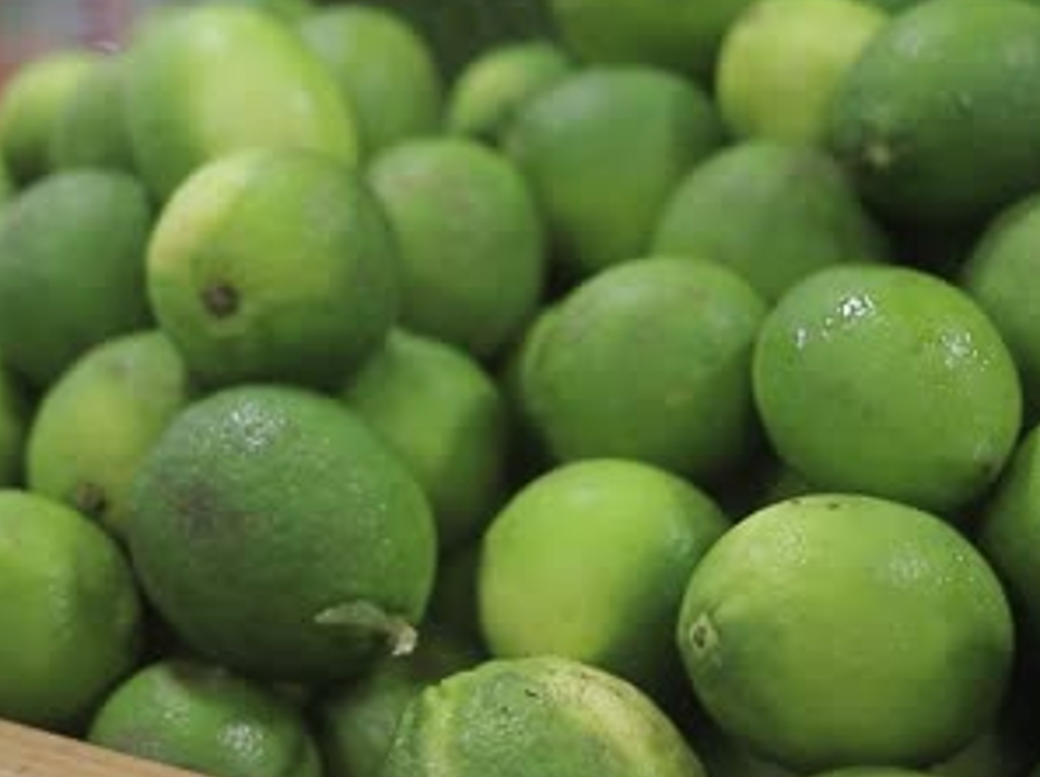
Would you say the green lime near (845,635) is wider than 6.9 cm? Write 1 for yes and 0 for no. 0
